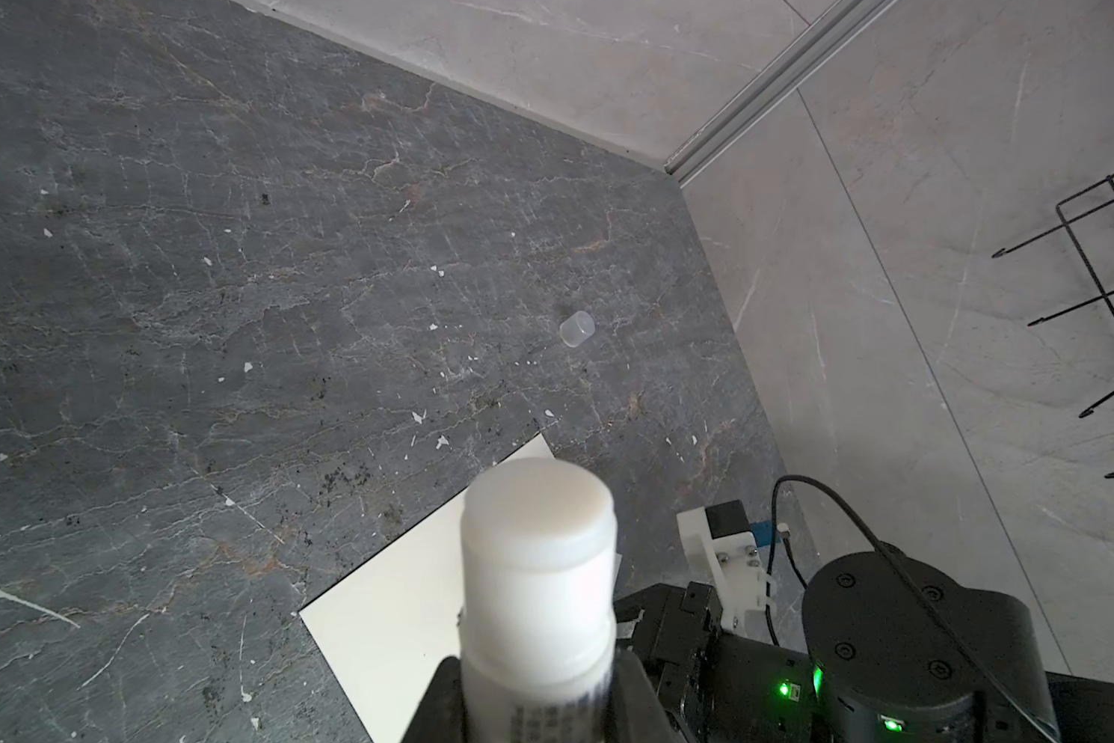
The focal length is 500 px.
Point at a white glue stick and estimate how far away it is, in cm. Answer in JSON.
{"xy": [537, 524], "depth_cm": 6.7}
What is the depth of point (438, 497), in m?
0.354
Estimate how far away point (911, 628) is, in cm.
17.8
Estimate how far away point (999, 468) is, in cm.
55.2
